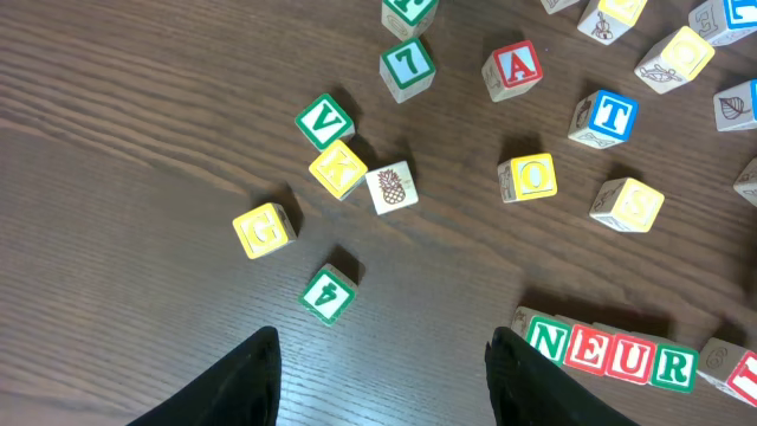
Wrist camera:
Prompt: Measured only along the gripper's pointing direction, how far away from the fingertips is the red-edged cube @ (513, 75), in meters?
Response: I'd say 0.21 meters.

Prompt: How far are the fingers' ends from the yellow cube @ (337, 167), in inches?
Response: Something like 7 inches.

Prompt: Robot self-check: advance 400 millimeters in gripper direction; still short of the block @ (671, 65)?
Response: No

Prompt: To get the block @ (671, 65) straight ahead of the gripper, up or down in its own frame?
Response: It's up.

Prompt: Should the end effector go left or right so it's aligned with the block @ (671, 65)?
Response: Should be right.

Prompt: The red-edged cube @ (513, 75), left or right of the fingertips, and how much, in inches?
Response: Should be 4 inches to the right.

